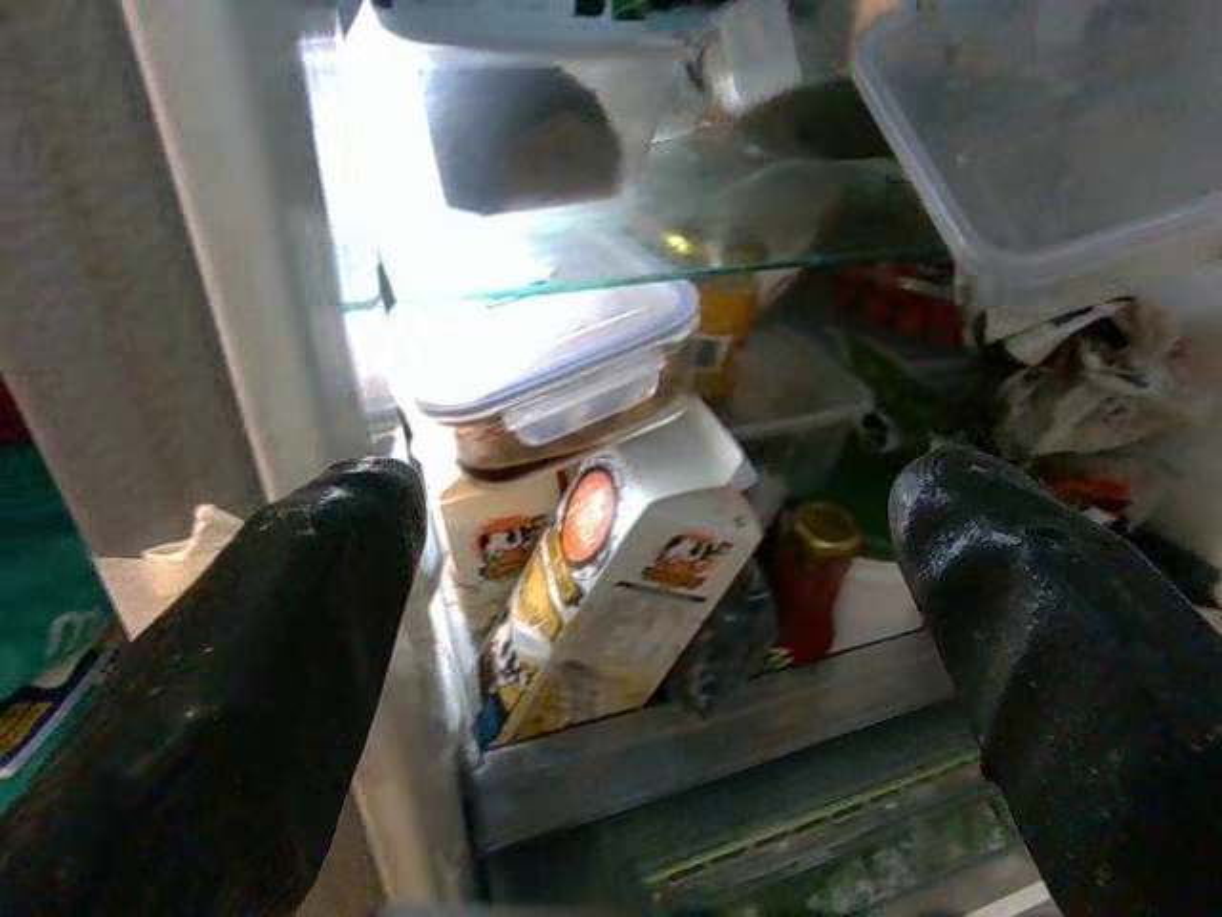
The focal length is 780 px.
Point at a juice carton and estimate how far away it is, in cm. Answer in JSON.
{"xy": [613, 574], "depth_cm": 35.2}
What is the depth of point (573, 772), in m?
0.420
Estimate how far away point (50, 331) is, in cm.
9.1
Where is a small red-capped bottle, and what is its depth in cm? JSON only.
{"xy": [818, 574], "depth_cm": 41.7}
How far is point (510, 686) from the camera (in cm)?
39.8
